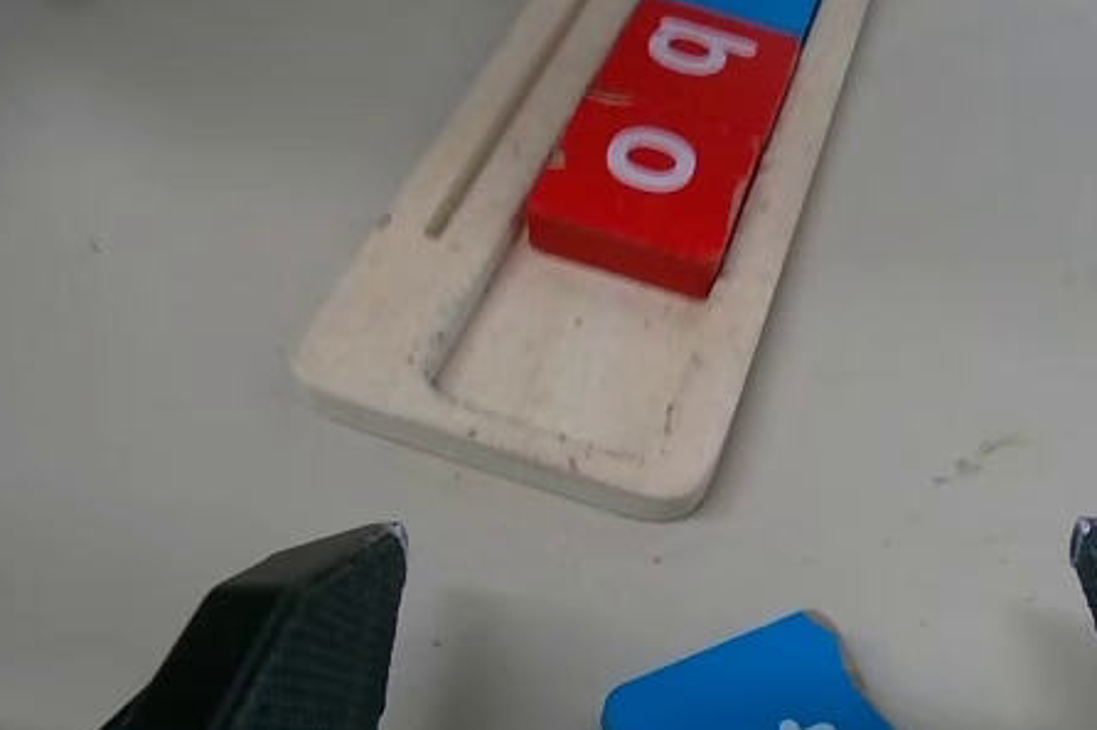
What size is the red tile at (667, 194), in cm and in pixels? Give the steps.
True size ≈ 3.2 cm
Edge pixels: (555, 154), (736, 219)
Size in the image = sqrt((736 - 555)^2 + (219 - 154)^2) = 192 px
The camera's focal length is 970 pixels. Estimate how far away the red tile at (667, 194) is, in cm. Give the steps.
Depth = focal length * true size / size in the image = 970 * 3.2 / 192 = 16.2 cm
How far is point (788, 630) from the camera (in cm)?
12.3
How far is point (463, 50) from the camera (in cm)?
19.1
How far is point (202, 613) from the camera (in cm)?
7.3
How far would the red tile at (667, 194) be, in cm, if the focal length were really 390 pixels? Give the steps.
Depth = focal length * true size / size in the image = 390 * 3.2 / 192 = 6.5 cm
